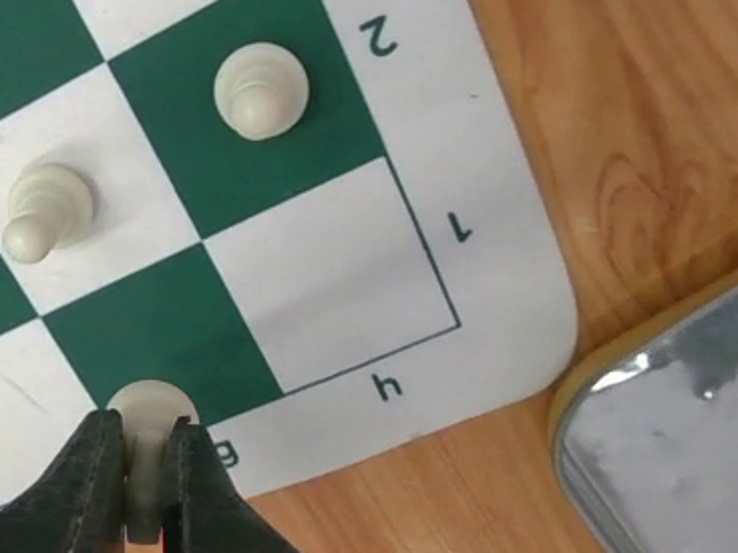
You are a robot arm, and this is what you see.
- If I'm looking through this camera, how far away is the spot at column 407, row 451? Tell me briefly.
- Estimated at 18.5 cm.
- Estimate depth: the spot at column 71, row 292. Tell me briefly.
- Around 16.3 cm.
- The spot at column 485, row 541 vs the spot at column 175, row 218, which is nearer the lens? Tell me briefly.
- Closer: the spot at column 175, row 218
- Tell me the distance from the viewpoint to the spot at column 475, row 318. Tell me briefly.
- Depth: 17.4 cm.
